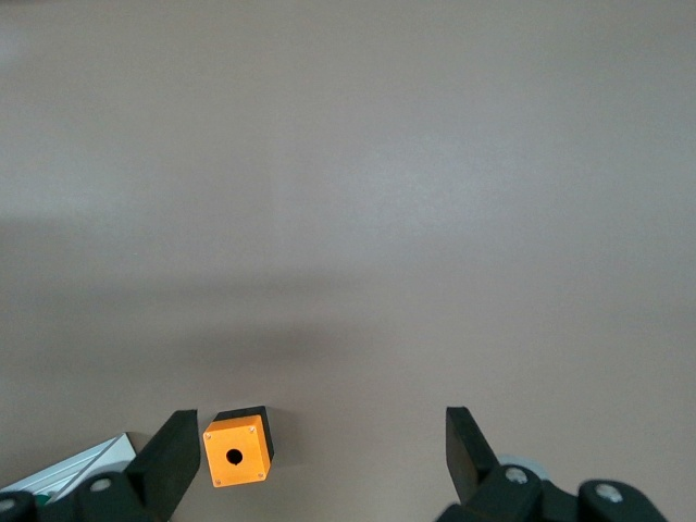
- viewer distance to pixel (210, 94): 574 mm
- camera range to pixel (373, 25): 562 mm
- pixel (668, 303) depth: 590 mm
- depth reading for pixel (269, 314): 601 mm
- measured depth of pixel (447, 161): 578 mm
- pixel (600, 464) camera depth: 613 mm
